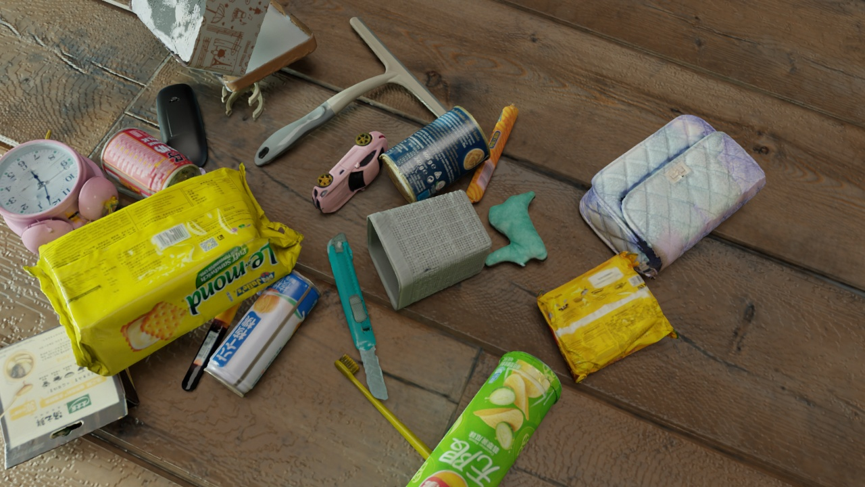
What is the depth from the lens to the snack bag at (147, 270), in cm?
63.9
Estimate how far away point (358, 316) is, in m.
0.680
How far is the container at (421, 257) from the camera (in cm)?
68.9
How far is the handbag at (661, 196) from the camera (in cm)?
74.0
